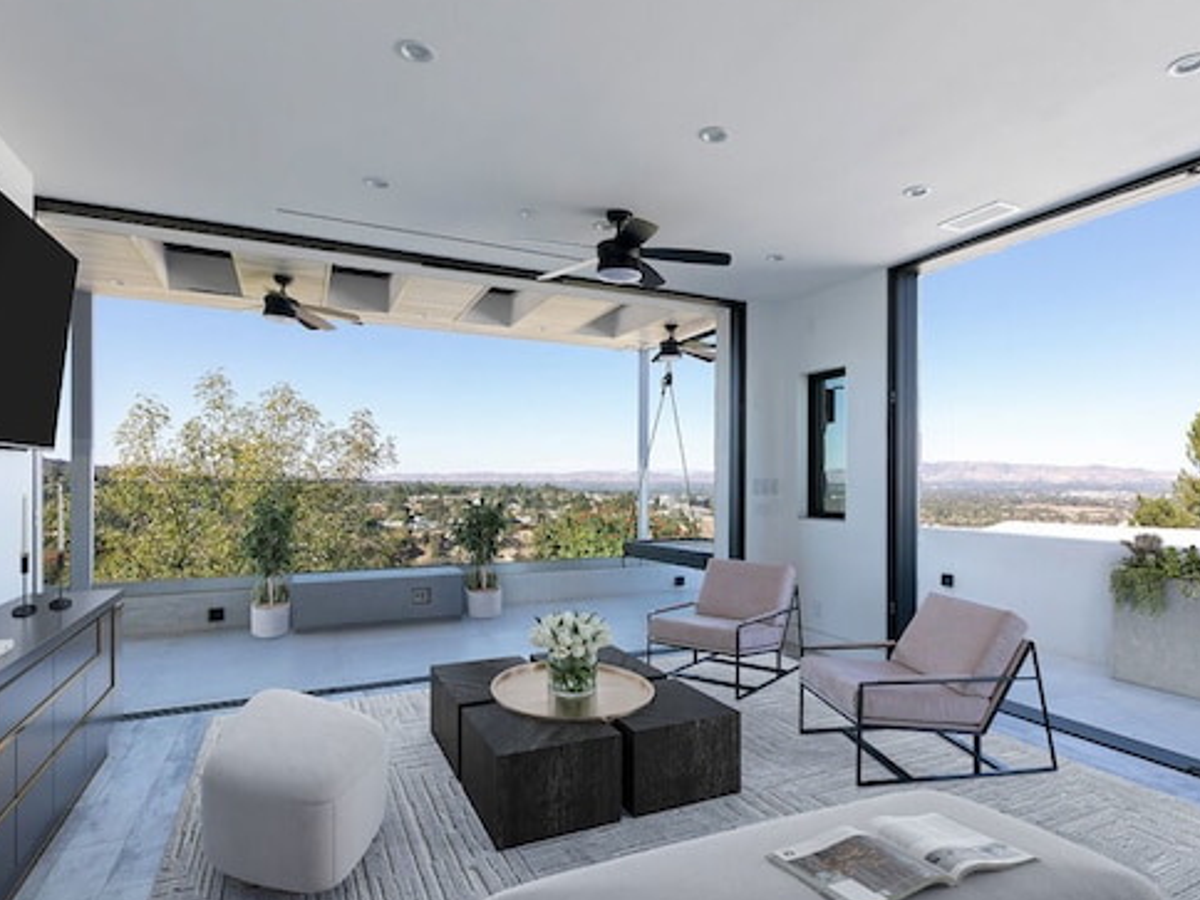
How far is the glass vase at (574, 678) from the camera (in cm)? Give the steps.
Edges: (548, 676), (596, 676)
Physical size ≈ 22.5 cm
Size in the image = 596 - 548 = 48 px
Focal length ≈ 690 px
Distance = focal length · physical size / size in the image = 690 · 22.5 / 48 = 323.4 cm
